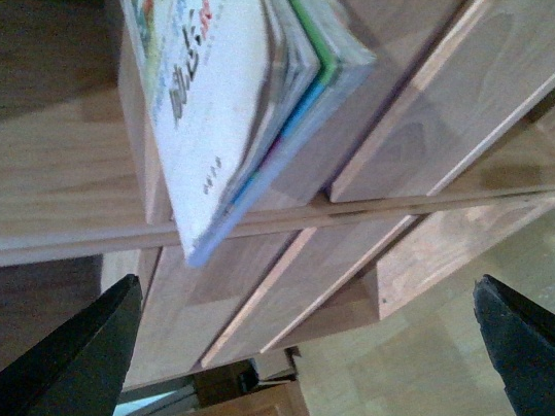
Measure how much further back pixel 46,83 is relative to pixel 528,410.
286 mm
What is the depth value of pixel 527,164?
659 mm
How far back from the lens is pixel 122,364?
90 mm
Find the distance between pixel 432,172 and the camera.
434 mm
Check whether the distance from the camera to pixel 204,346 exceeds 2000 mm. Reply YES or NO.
NO
